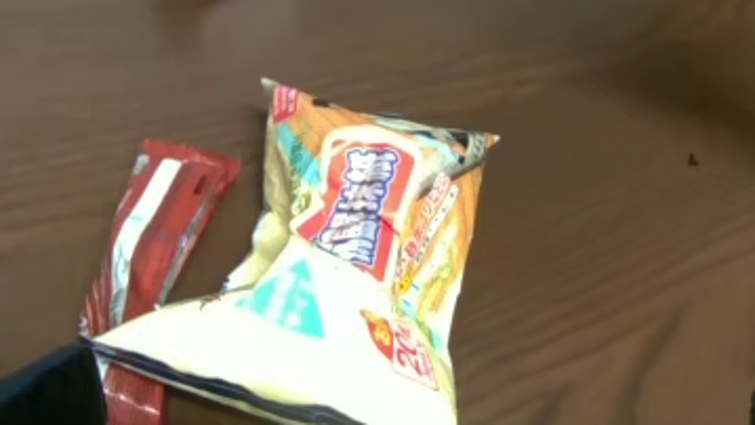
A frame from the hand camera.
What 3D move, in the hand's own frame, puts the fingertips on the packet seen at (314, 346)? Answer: left 3.6cm / down 9.1cm / forward 10.7cm
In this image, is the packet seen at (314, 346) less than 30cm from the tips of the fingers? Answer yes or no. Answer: yes
